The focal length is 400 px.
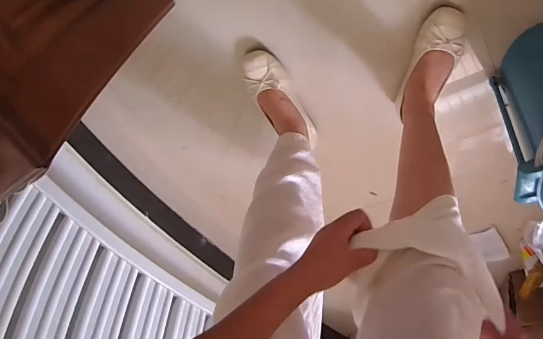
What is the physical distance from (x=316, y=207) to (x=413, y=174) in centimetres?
21.8

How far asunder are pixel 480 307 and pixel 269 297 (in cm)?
25.8

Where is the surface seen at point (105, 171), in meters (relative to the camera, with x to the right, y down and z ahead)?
(-0.467, 0.021, 1.039)

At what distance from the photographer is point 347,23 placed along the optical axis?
664 mm

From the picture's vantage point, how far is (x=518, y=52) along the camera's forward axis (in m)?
0.610

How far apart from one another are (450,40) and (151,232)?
2.980ft

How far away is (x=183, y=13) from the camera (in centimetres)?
72.2

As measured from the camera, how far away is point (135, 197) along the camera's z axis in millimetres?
1101

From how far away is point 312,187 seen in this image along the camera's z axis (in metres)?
0.745

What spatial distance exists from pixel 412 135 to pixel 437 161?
67mm

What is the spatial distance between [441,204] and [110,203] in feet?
2.757

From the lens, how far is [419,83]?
0.647 m

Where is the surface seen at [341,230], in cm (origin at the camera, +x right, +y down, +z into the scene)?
(8.2, 7.5, 47.0)

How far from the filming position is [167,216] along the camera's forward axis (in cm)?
118.9

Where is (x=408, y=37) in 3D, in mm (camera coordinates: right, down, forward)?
(245, -237, 657)

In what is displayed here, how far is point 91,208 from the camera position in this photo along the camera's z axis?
0.943 meters

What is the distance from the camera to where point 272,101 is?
2.553 feet
